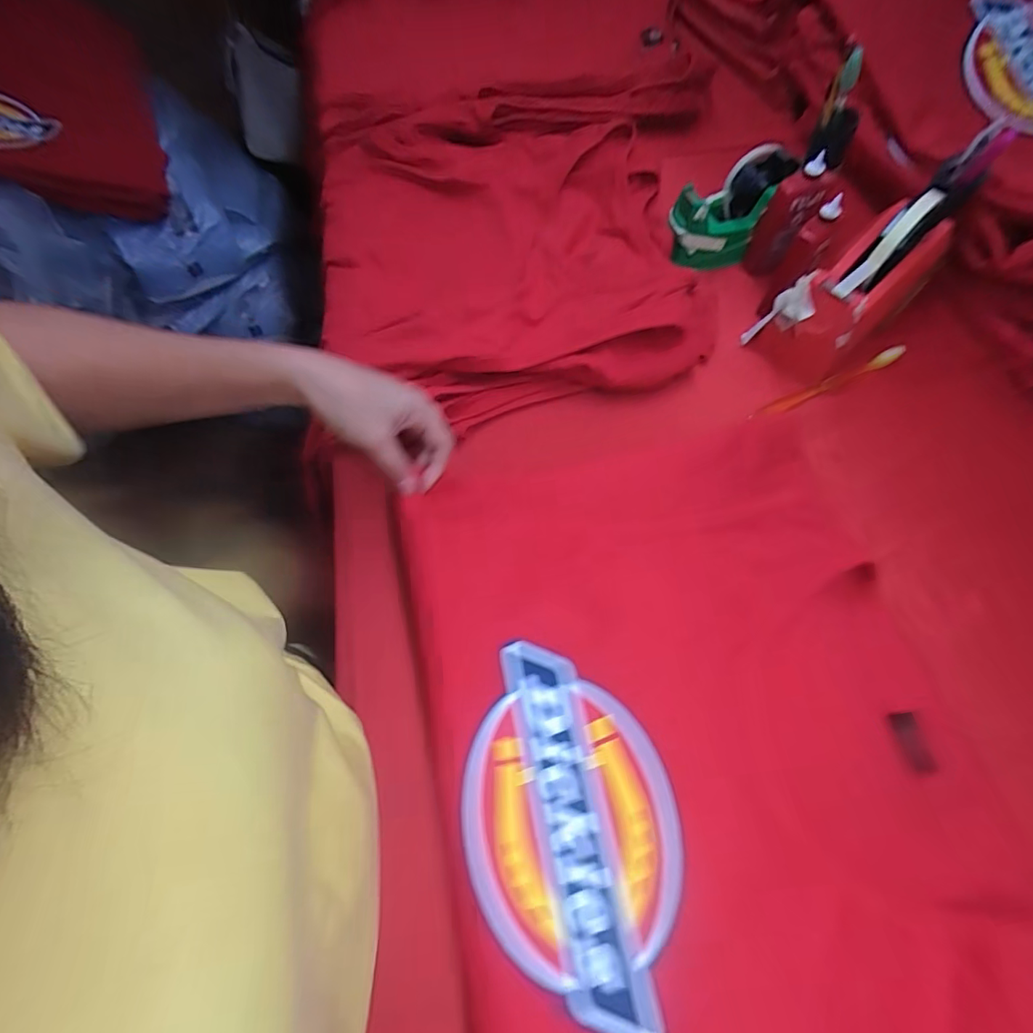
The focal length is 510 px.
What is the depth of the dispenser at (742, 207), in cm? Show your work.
Edges: (767, 142), (689, 268)
Physical size ≈ 16.6 cm
Size in pixels = √((767 - 689)² + (268 - 142)²) = 148 px
Depth = focal length × physical size / size in pixels = 510 × 16.6 / 148 = 57.2 cm
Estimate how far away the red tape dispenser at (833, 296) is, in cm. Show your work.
Edges: (763, 358), (936, 192)
Physical size ≈ 23.1 cm
Size in pixels = √((936 - 763)² + (358 - 192)²) = 240 px
Depth = focal length × physical size / size in pixels = 510 × 23.1 / 240 = 49.1 cm
